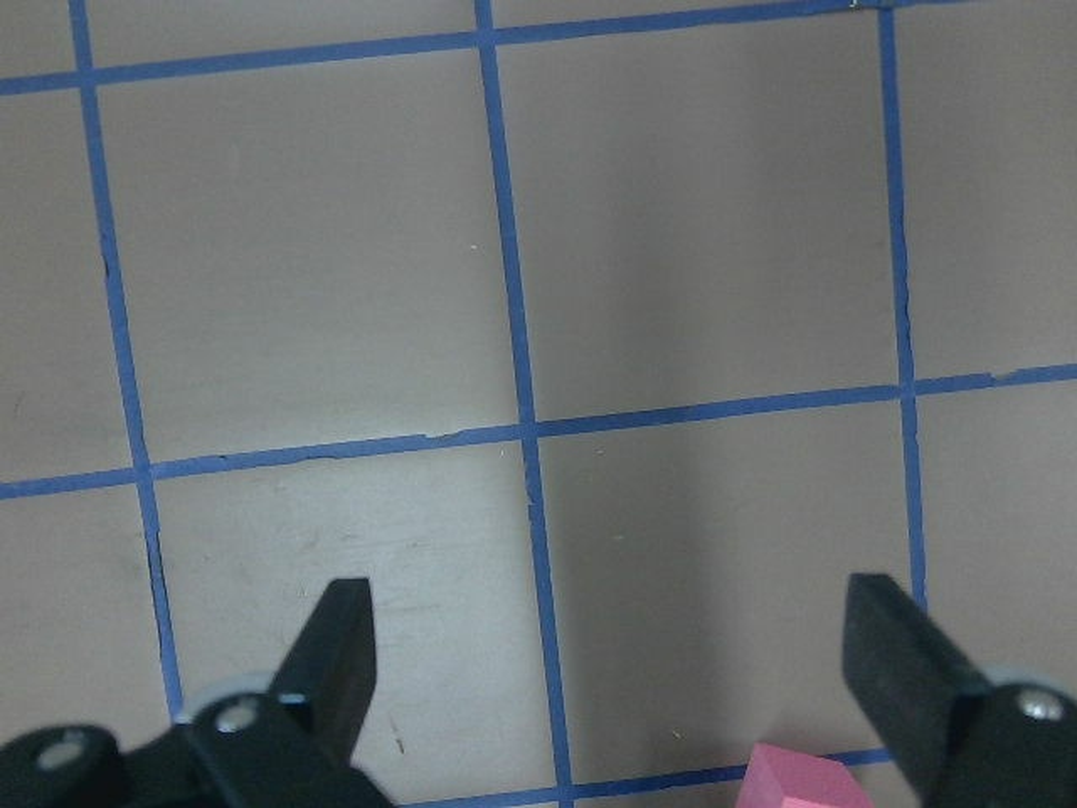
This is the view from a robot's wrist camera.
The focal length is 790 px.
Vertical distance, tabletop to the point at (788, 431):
0.0cm
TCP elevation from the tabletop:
33.1cm
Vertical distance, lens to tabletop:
48.6cm
